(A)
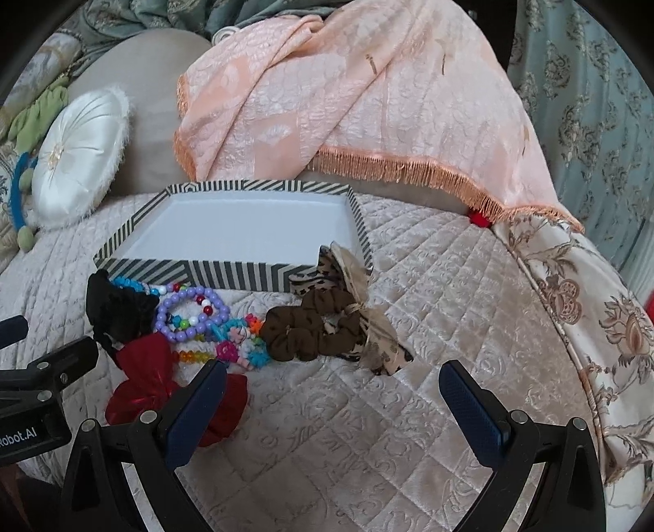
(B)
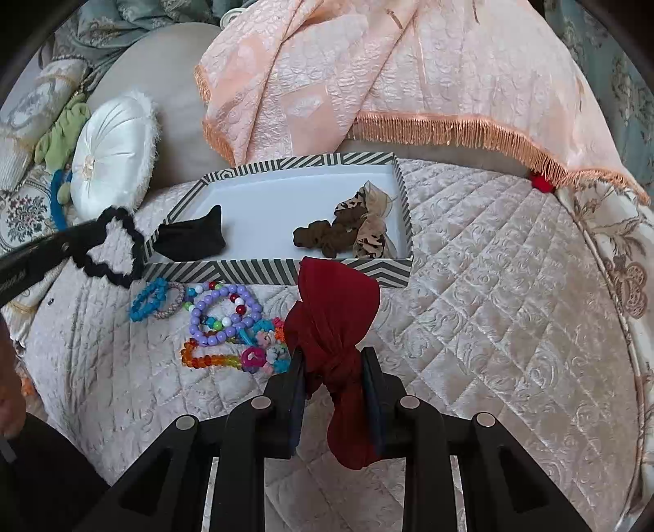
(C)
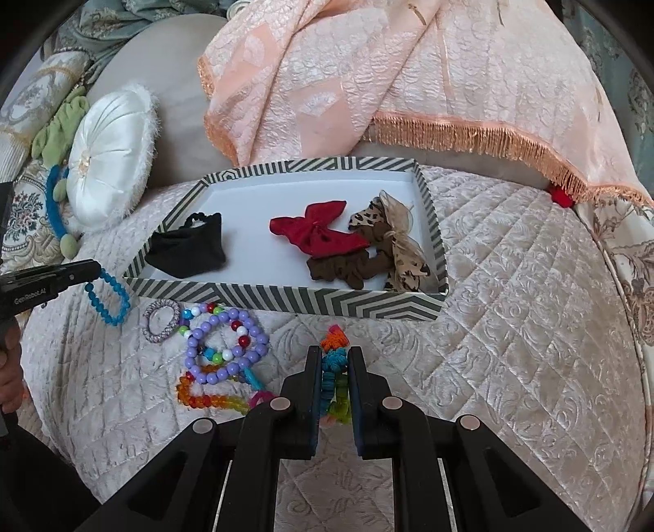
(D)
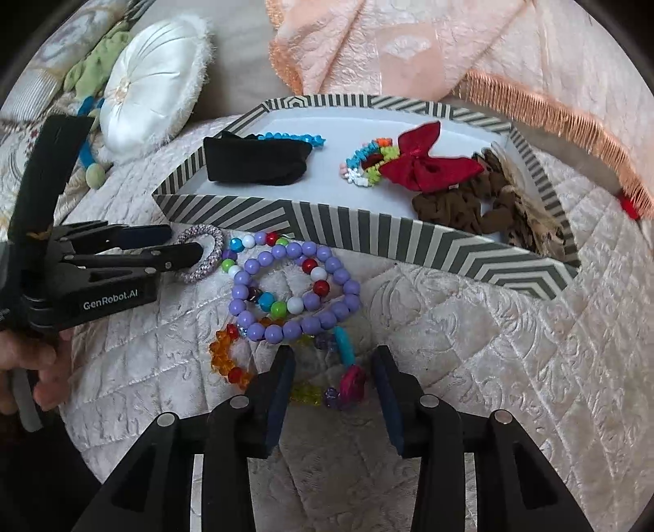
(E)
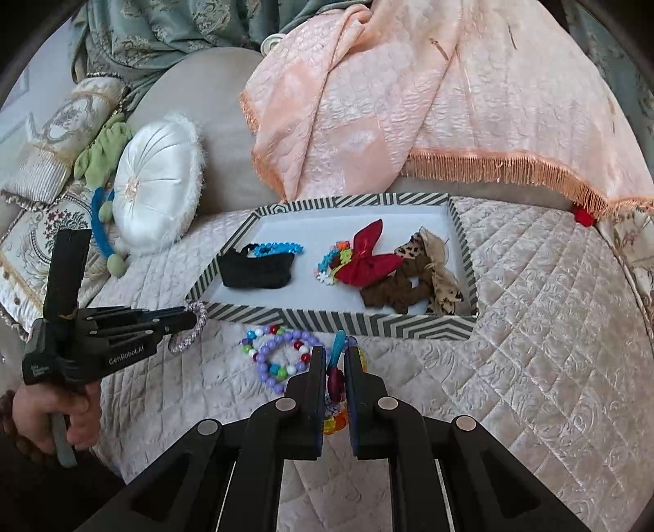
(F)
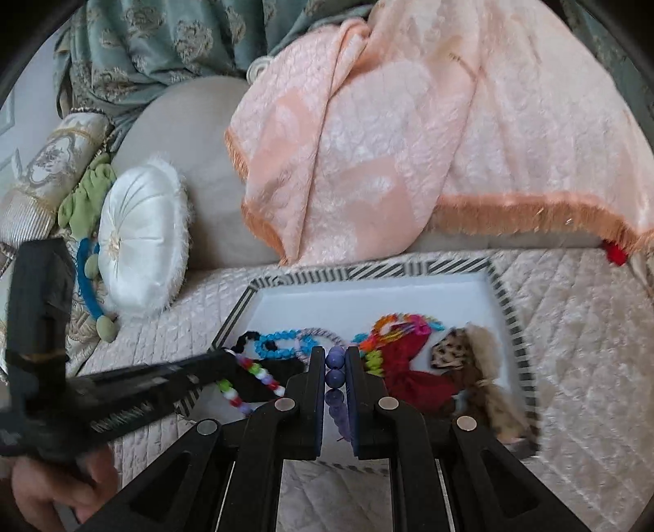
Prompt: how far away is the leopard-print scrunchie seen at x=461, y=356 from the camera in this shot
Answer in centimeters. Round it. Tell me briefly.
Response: Approximately 20 centimeters.

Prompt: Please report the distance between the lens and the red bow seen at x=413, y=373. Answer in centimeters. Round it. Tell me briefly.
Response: Looks like 19 centimeters.

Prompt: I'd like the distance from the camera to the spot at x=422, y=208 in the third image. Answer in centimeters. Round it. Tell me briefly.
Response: Looks like 26 centimeters.

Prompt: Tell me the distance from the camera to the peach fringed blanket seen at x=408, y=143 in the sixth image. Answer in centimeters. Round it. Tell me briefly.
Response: Roughly 28 centimeters from the viewpoint.

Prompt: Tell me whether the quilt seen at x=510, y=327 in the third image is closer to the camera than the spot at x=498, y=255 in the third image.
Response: yes

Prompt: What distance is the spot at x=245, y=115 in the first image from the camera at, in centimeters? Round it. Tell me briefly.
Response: Approximately 39 centimeters.

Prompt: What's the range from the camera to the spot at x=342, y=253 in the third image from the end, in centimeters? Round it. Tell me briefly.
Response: The depth is 16 centimeters.

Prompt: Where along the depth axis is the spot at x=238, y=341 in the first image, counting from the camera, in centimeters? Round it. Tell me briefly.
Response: Somewhere near 19 centimeters.

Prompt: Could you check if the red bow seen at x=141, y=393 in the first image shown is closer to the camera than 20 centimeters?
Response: yes

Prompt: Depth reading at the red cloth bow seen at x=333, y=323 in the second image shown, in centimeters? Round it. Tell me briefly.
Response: Looks like 12 centimeters.

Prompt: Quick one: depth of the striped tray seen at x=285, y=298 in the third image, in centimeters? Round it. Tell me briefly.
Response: Roughly 19 centimeters.

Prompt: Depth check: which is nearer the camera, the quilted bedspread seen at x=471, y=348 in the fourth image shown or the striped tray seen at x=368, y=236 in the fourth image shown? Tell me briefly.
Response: The quilted bedspread is closer to the camera.

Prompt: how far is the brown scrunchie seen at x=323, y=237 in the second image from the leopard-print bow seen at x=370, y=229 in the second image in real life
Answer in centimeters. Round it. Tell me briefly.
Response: Around 5 centimeters, point to point.

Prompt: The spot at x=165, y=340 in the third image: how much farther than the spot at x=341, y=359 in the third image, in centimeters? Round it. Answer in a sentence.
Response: The spot at x=165, y=340 in the third image is farther by 9 centimeters.

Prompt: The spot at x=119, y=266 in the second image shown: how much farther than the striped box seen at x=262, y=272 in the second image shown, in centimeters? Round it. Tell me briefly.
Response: It's 10 centimeters farther away.

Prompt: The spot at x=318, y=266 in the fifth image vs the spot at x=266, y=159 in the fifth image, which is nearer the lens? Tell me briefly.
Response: It's the spot at x=318, y=266 in the fifth image.

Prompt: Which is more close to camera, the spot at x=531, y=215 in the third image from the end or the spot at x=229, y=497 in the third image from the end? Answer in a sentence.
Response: The nearer one is the spot at x=229, y=497 in the third image from the end.

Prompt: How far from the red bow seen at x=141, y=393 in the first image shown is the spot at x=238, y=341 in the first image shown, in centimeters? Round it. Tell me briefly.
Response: Looks like 9 centimeters.

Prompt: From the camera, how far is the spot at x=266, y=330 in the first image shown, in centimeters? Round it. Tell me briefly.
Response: I'd say 17 centimeters.

